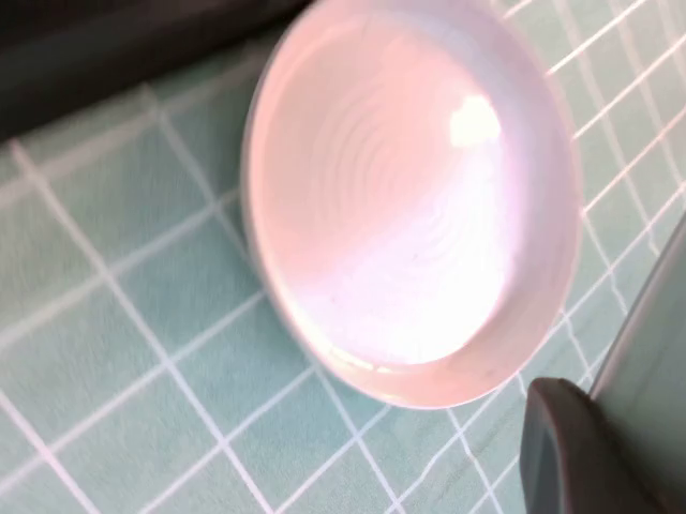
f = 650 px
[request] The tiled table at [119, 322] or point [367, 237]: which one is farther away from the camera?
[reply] Comparing how far the tiled table at [119, 322] and point [367, 237] are from the camera, the farther is point [367, 237].
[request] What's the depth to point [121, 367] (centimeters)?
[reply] Seen from the camera, point [121, 367] lies at a depth of 23.5 centimeters.
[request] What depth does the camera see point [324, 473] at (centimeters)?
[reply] From where the picture was taken, point [324, 473] is about 28.0 centimeters away.
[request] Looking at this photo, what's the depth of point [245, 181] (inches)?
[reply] The range from the camera to point [245, 181] is 9.4 inches.
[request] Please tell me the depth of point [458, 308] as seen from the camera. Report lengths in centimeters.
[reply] From the lens, point [458, 308] is about 32.1 centimeters away.
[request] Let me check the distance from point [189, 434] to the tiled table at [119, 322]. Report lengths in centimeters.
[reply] The 3D distance between point [189, 434] and the tiled table at [119, 322] comes to 5.0 centimeters.
